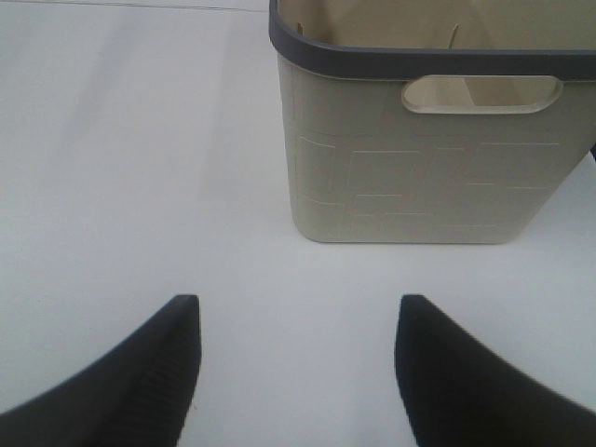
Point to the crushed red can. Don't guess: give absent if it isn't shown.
absent

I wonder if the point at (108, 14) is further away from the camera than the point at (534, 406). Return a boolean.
true

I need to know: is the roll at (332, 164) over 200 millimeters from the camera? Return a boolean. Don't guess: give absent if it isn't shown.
absent

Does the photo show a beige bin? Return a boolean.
true

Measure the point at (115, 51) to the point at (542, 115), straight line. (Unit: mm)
455

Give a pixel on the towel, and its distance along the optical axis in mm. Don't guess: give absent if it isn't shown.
absent

